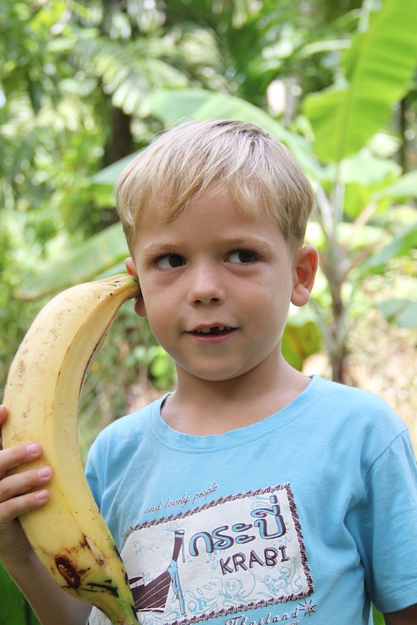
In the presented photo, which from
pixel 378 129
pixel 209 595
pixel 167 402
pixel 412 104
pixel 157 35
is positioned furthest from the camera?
pixel 412 104

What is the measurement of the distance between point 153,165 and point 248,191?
0.55ft

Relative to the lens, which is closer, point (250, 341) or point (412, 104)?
point (250, 341)

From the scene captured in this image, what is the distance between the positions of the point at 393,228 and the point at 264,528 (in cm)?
671

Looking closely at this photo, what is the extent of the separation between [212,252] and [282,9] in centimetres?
905

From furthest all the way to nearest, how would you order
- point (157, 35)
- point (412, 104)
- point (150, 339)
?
point (412, 104)
point (157, 35)
point (150, 339)

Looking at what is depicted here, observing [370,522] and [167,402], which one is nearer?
[370,522]

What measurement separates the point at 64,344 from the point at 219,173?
356mm

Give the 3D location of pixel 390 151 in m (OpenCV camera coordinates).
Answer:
(2.28, -2.02, 8.99)

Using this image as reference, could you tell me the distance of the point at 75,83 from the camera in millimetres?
8615

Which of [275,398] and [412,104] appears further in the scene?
[412,104]

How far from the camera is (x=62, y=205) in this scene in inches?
360

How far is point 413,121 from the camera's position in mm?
13322

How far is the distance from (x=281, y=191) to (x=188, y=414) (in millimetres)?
399

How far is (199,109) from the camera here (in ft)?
15.3

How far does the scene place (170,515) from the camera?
1.09 meters

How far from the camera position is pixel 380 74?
4339 mm

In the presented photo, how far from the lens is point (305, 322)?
13.6 ft

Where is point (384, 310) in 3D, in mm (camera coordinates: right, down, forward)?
(1104, -12, 4504)

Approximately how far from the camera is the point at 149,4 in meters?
8.52

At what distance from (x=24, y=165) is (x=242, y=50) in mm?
2819

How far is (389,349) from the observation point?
6.14 meters

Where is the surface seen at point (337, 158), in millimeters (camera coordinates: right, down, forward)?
(828, -990, 4604)
